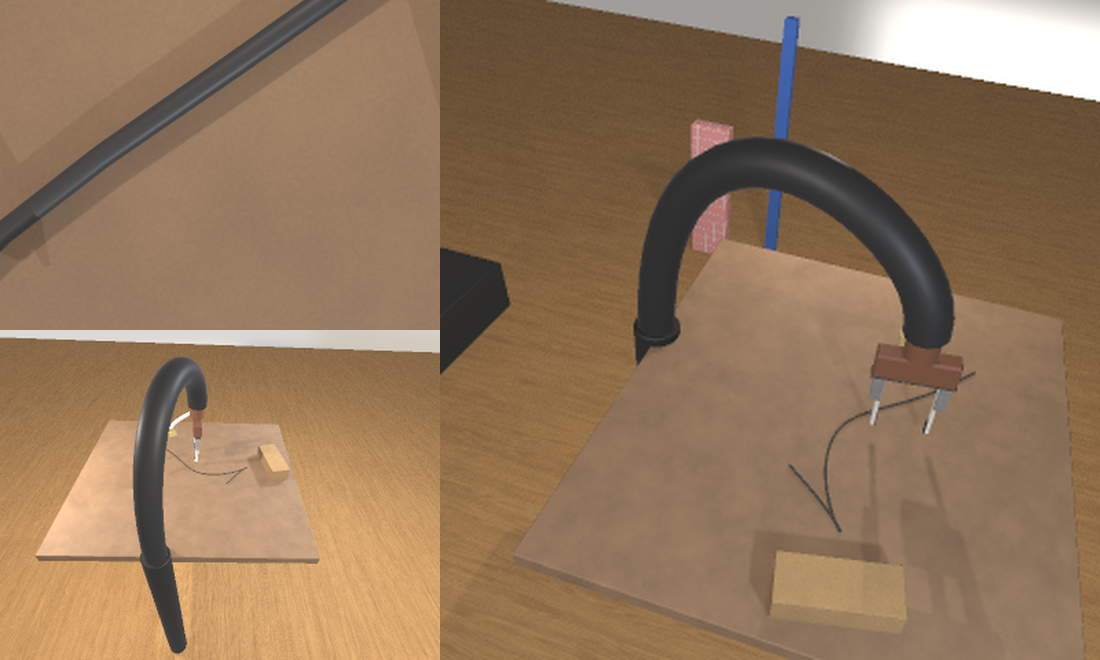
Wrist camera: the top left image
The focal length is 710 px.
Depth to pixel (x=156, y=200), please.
5.4 in from the camera.
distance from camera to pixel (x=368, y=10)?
It's 4.9 in away.
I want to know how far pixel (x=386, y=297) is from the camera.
Its depth is about 5.5 in.
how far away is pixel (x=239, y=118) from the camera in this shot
The depth is 5.2 in.
